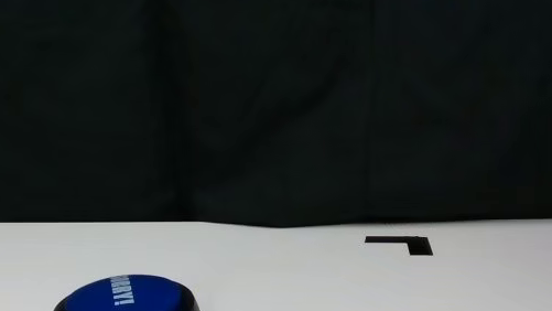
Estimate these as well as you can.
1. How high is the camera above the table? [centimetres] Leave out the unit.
18.1
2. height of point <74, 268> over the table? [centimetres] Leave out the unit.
0.0
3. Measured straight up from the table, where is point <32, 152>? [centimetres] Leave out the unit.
6.9
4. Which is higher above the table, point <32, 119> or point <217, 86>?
point <217, 86>
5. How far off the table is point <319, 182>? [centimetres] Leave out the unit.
3.9
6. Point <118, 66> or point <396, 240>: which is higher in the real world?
point <118, 66>
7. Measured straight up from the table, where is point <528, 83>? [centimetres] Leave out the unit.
11.1
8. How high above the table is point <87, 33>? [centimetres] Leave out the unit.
16.7
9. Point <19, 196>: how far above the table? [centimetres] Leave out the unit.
2.7
